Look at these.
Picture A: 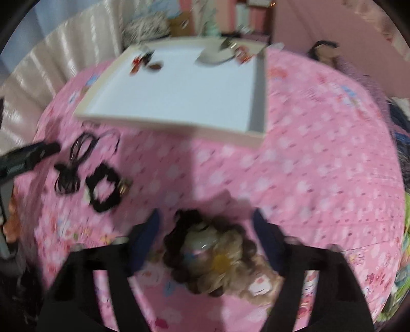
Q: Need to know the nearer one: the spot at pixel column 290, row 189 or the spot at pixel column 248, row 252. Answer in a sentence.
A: That's the spot at pixel column 248, row 252.
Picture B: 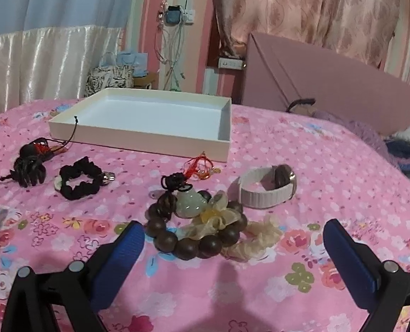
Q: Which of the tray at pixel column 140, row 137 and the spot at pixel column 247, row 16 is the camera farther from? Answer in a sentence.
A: The spot at pixel column 247, row 16 is deeper.
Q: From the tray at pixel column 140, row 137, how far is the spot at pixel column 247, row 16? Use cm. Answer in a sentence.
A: It comes to 119.6 centimeters.
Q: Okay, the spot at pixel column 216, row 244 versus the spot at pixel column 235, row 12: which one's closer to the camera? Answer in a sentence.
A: That would be the spot at pixel column 216, row 244.
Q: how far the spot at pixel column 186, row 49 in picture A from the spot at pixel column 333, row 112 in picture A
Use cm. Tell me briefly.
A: approx 32.7 centimeters
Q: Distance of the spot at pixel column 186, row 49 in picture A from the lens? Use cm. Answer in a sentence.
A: The depth is 28.4 centimeters.
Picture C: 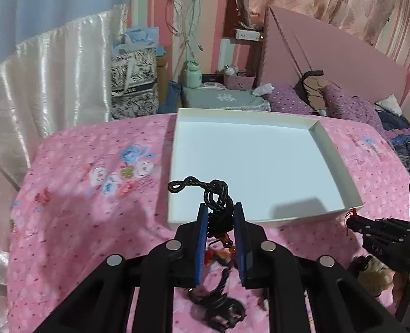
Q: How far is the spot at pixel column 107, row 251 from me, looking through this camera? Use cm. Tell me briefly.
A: Maybe 21.9 centimeters.
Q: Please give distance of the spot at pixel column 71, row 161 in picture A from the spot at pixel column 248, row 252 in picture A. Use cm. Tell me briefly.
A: Somewhere around 29.7 centimeters.
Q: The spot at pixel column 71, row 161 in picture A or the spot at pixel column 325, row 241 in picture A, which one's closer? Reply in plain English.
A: The spot at pixel column 325, row 241 in picture A, I think.
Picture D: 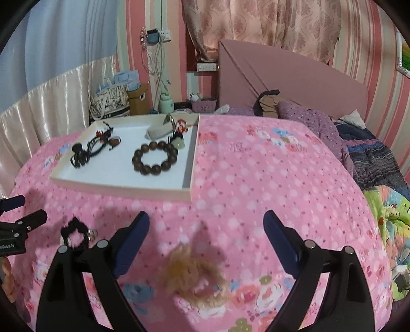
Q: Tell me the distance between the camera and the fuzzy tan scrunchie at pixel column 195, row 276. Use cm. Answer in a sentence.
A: I'd estimate 14.7 centimeters.
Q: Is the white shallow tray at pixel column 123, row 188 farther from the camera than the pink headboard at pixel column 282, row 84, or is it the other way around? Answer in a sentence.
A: The farther one is the pink headboard.
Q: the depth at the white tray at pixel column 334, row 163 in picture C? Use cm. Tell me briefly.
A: About 34.2 centimeters from the camera.
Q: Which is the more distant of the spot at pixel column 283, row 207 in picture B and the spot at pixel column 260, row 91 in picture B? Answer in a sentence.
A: I think the spot at pixel column 260, row 91 in picture B.
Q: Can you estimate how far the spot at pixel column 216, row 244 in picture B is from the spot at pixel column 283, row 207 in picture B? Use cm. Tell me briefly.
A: roughly 11.2 centimeters
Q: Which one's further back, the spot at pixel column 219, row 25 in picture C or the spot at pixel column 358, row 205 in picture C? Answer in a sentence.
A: It's the spot at pixel column 219, row 25 in picture C.
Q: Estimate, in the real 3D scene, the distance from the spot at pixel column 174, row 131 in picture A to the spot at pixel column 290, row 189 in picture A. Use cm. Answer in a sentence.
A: It's about 15.8 centimeters.
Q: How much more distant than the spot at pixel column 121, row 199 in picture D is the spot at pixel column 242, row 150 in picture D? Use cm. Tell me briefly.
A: Estimated 8.0 centimeters.
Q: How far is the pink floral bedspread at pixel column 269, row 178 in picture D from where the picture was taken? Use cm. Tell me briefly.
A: Estimated at 26.6 centimeters.
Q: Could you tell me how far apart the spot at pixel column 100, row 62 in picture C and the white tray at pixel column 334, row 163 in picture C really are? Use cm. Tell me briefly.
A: About 69.2 centimeters.
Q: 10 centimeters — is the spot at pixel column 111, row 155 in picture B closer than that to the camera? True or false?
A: false
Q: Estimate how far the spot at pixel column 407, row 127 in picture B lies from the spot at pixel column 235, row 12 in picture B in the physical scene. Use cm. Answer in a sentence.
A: They're about 179.7 centimeters apart.
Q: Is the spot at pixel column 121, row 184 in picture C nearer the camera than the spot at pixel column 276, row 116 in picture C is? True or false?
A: true
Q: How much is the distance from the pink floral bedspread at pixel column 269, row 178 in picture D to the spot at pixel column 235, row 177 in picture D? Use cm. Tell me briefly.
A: Just about 6.2 centimeters.
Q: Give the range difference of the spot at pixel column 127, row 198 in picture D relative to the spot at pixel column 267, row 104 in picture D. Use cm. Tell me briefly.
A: Just about -77.4 centimeters.
